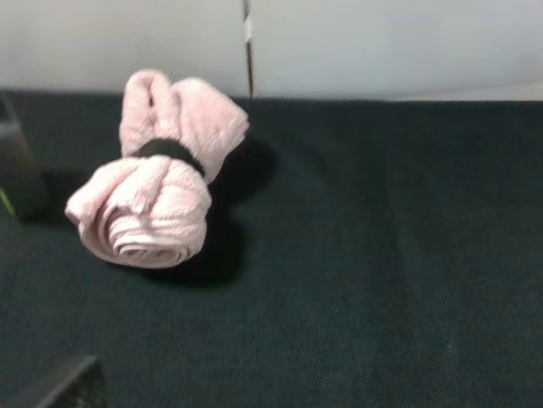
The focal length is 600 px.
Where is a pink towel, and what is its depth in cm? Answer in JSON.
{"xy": [137, 213], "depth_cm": 43.9}
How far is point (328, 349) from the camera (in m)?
0.459
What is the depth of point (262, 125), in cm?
61.0
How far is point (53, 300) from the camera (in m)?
0.472
